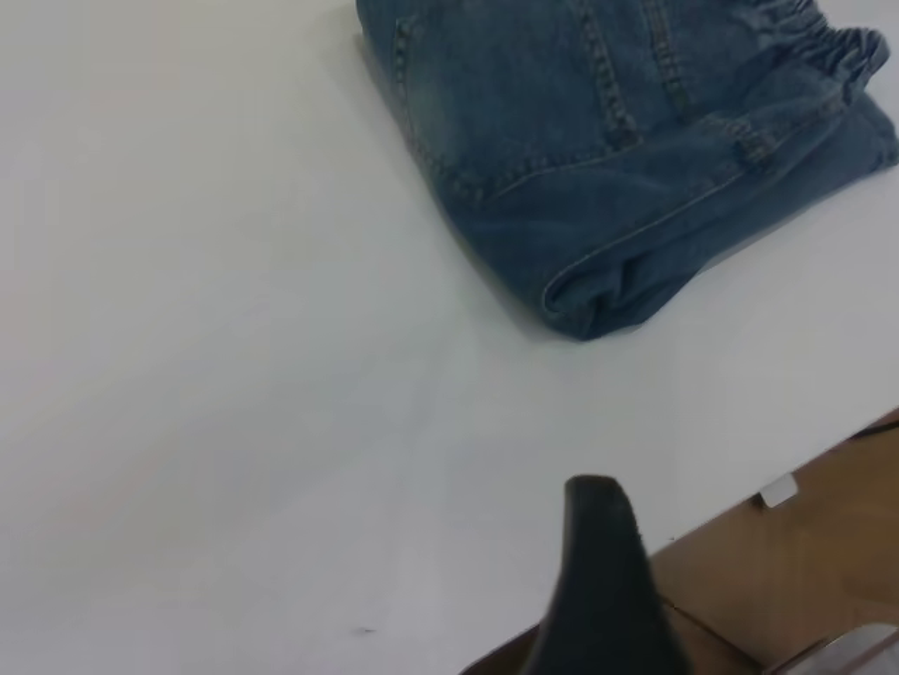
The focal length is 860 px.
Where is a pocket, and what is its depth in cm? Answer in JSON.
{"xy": [510, 94], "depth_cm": 49.8}
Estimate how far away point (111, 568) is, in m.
0.404
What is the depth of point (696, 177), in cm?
47.6
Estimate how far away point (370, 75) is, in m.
0.547
